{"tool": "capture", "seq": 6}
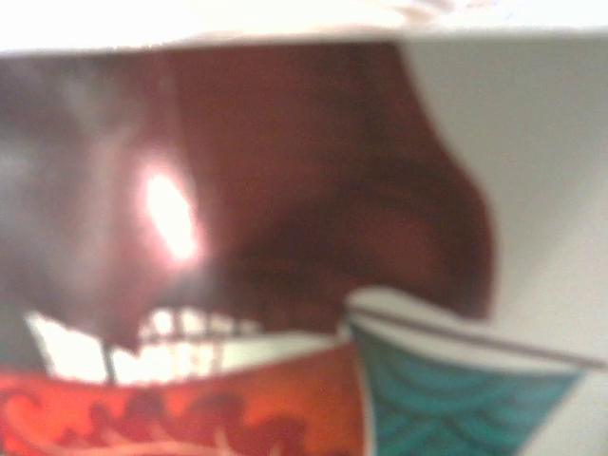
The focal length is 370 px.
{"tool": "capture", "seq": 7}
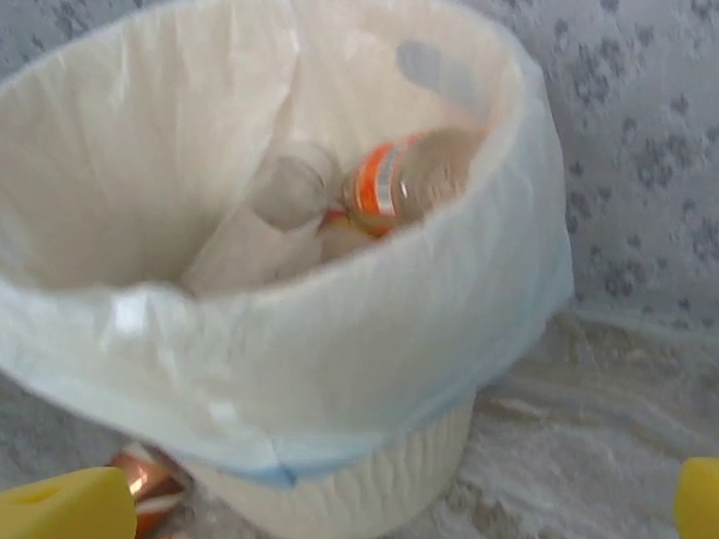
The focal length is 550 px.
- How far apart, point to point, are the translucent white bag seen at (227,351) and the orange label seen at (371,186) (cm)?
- 15.7 cm
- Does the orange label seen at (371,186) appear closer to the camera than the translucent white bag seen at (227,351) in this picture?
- No
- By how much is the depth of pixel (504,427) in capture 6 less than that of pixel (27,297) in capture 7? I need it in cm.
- 11.4 cm
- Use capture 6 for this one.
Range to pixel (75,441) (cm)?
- 5.7 cm
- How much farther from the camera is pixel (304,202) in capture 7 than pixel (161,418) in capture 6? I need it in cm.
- 35.8 cm
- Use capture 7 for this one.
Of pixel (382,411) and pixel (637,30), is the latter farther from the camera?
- Yes
